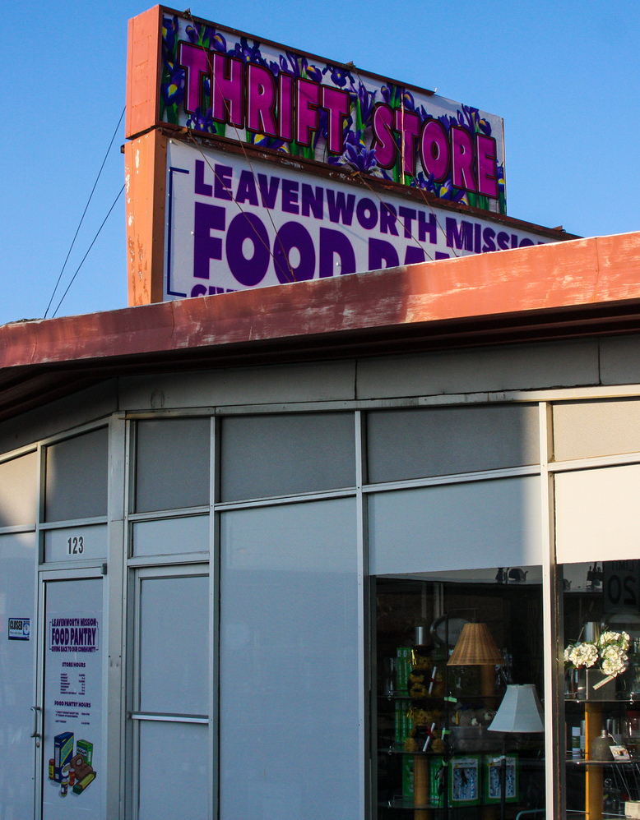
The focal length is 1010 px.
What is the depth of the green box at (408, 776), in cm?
630.5
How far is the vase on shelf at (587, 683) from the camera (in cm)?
562.1
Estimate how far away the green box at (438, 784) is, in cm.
623.4
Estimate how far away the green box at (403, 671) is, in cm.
641.0
